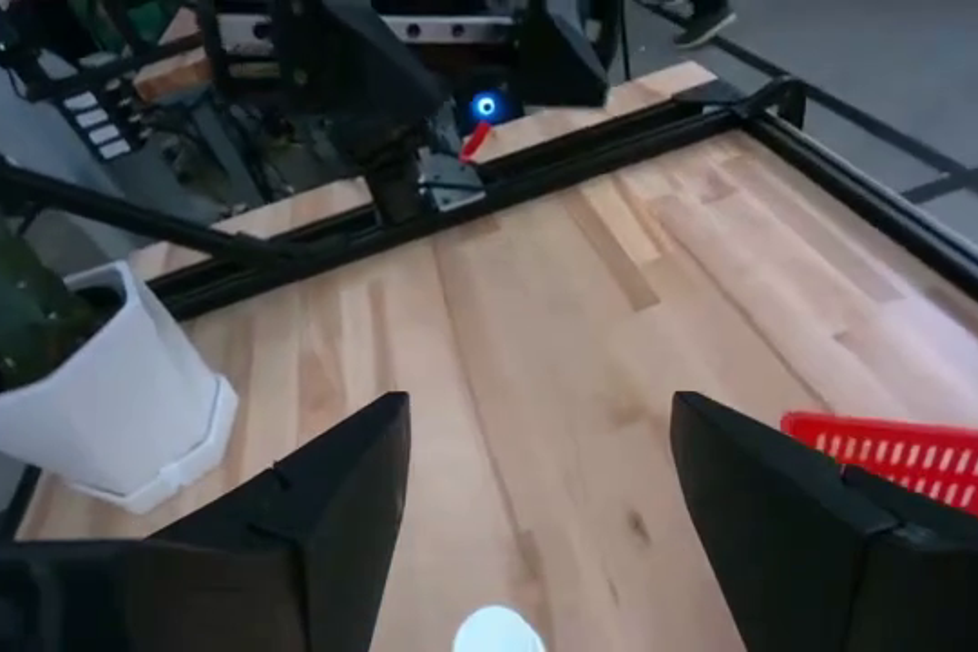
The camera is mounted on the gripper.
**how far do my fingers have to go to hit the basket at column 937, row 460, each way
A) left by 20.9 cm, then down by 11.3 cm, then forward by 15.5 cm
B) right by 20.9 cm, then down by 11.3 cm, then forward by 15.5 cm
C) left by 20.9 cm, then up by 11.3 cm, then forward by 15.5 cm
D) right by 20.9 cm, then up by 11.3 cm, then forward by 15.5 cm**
B) right by 20.9 cm, then down by 11.3 cm, then forward by 15.5 cm

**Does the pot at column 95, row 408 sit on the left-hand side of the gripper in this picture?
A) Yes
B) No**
A) Yes

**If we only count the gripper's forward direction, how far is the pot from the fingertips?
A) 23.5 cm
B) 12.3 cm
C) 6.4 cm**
A) 23.5 cm

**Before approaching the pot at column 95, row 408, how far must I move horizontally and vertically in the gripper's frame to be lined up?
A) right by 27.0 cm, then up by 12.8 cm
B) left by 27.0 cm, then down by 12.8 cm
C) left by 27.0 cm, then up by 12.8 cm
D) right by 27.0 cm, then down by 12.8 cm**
B) left by 27.0 cm, then down by 12.8 cm

